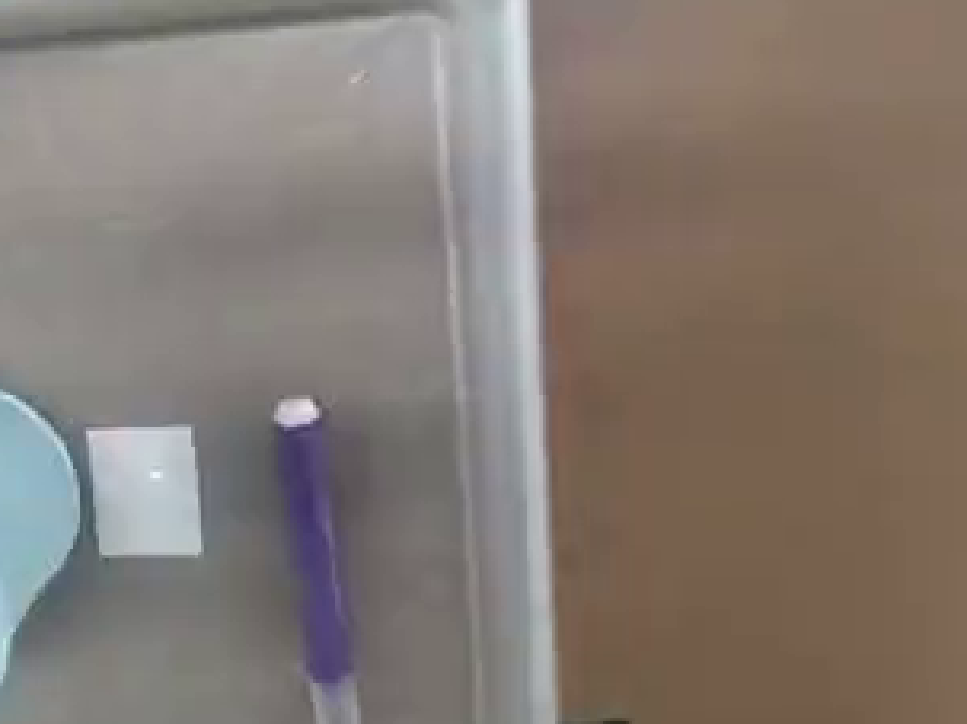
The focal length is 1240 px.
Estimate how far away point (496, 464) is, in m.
0.407
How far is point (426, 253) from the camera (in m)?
0.395
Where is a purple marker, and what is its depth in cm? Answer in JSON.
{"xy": [304, 432], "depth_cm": 40.5}
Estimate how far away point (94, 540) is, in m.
0.423
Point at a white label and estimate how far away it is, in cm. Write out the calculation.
Pixel: (142, 470)
Edge pixels: (140, 429), (149, 556)
Span in pixels = sqrt((149 - 140)**2 + (556 - 429)**2) = 127 px
Actual span ~ 4.5 cm
Distance from the camera = focal length * actual span / span in pixels = 1240 * 4.5 / 127 = 43.9 cm
